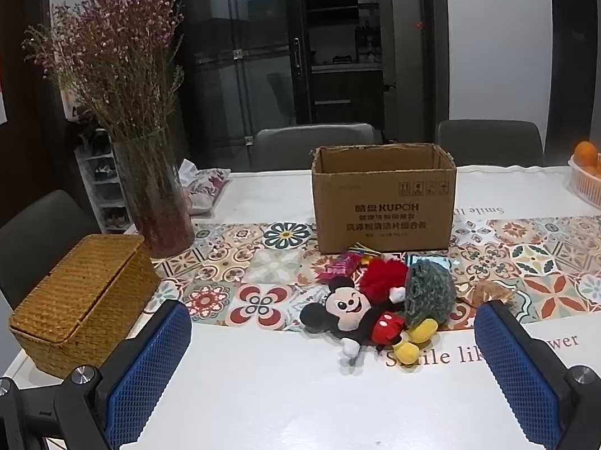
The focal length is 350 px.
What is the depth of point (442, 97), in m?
1.596
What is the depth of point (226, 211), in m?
0.774
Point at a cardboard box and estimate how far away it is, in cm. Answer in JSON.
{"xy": [384, 196], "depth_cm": 53.7}
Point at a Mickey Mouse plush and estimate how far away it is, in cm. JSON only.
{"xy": [358, 315], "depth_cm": 41.2}
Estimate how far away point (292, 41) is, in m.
1.619
